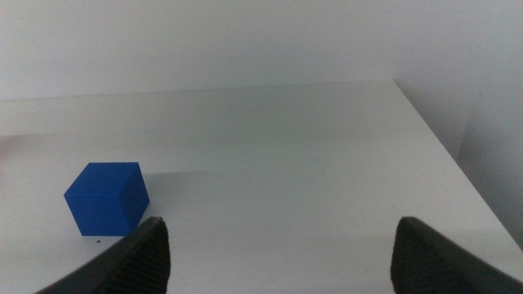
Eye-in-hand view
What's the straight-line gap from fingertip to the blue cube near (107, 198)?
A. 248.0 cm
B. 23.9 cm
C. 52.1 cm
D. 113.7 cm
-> B. 23.9 cm
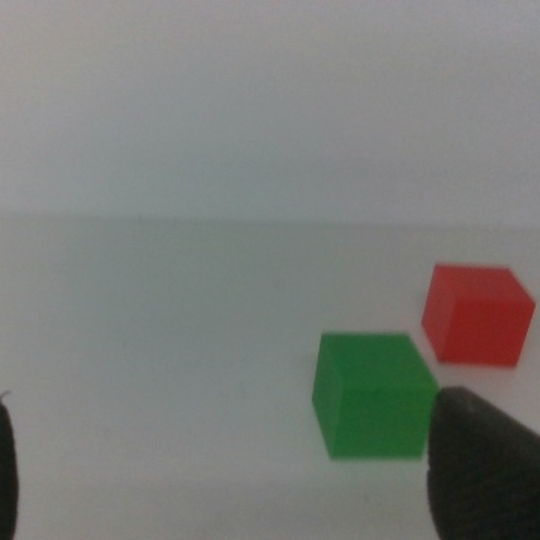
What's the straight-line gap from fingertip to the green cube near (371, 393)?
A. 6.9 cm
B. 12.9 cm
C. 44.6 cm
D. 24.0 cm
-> D. 24.0 cm
